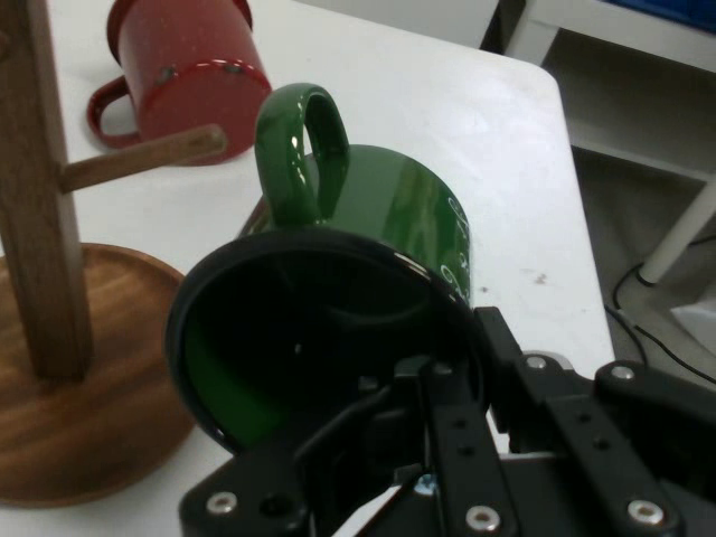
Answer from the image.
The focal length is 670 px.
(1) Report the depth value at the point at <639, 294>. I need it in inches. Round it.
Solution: 59 in
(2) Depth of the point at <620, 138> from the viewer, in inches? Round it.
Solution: 59 in
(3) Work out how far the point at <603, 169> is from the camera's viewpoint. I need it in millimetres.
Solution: 1805 mm
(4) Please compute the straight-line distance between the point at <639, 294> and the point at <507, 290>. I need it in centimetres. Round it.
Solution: 114 cm
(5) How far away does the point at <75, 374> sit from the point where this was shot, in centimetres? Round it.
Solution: 33 cm
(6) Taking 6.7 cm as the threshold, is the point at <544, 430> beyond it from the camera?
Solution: yes
